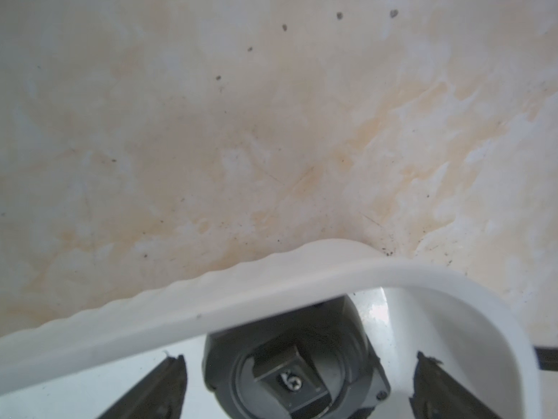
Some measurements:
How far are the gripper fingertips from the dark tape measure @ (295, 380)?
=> 1.1 centimetres
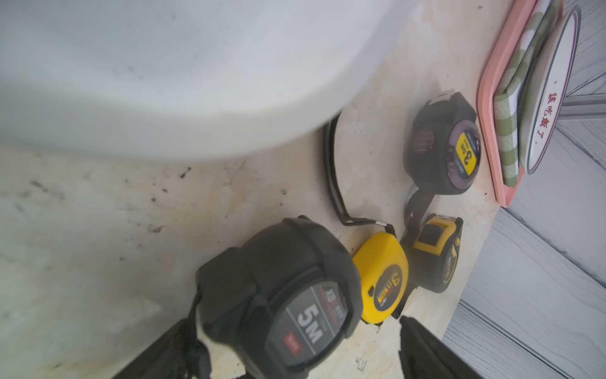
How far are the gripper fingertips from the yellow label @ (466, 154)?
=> 16.3 centimetres
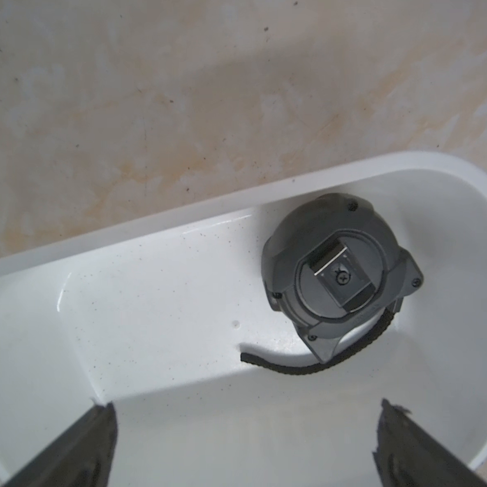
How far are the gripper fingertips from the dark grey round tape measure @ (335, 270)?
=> 7.2 centimetres
